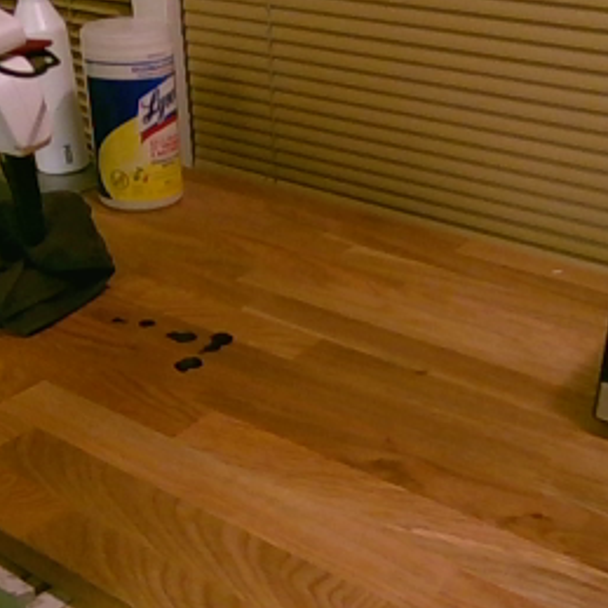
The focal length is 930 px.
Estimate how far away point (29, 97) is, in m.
0.764
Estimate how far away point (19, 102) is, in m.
0.759
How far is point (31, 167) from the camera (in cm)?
82.4
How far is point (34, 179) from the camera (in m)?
0.831
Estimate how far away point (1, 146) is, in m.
0.787
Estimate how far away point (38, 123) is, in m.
0.774
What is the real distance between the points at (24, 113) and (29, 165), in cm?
6.6
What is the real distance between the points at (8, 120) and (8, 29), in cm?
7.3
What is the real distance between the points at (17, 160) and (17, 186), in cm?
2.4
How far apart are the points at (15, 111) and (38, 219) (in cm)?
12.0
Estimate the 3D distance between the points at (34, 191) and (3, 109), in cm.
9.9
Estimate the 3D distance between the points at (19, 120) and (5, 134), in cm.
1.8
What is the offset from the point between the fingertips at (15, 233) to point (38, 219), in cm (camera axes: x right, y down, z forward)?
3.6, -0.6, -4.4
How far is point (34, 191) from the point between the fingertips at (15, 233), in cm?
7.6
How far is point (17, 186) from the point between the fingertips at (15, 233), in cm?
8.5
